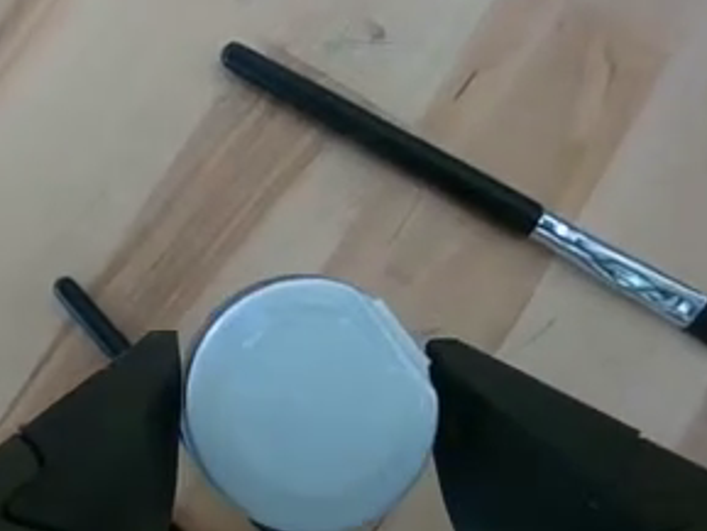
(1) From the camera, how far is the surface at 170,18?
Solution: 22.2 centimetres
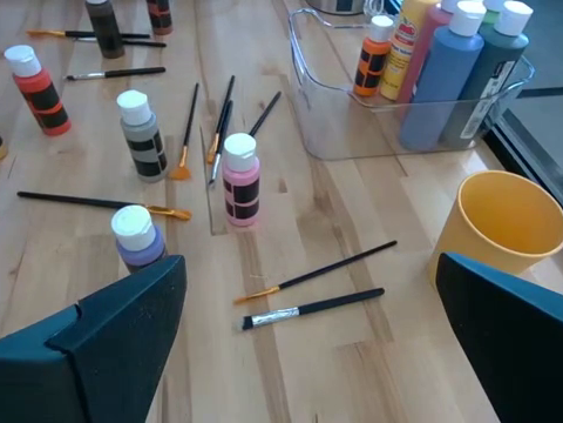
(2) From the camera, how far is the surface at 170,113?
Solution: 49.1 centimetres
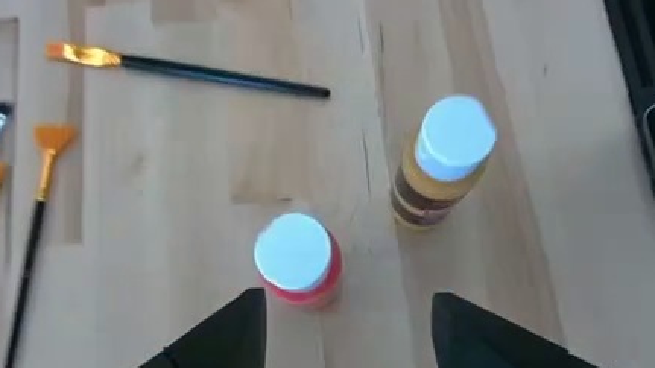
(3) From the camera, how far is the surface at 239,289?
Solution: 26.1 centimetres
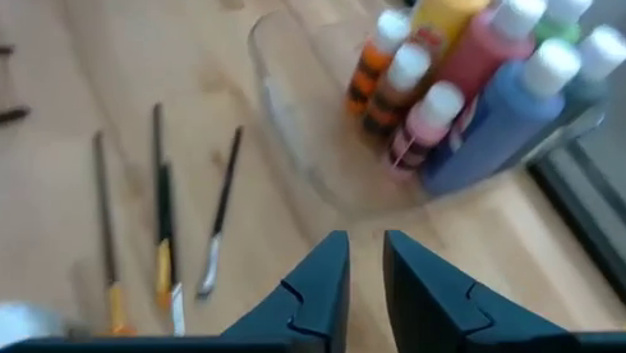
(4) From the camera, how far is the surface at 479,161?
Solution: 31.2 centimetres
